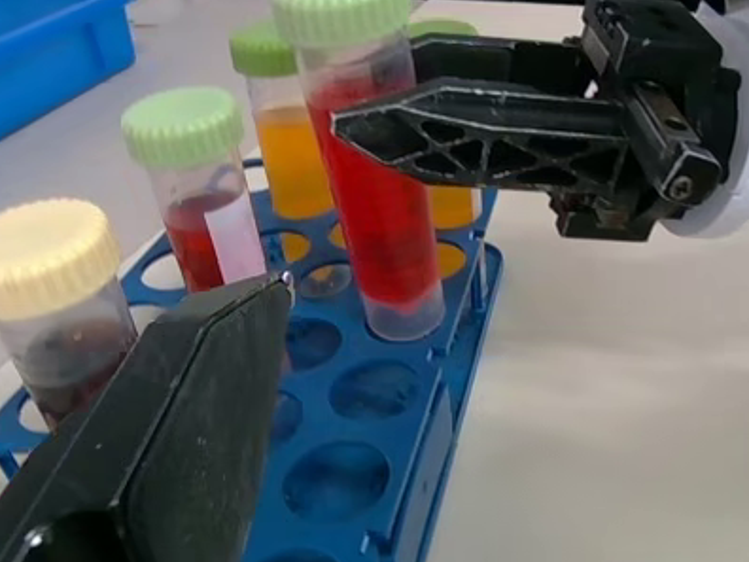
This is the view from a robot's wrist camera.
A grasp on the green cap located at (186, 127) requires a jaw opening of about 3.4 cm.
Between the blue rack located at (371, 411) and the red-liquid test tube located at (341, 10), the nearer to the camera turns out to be the red-liquid test tube.
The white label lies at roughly 23.5 cm from the camera.
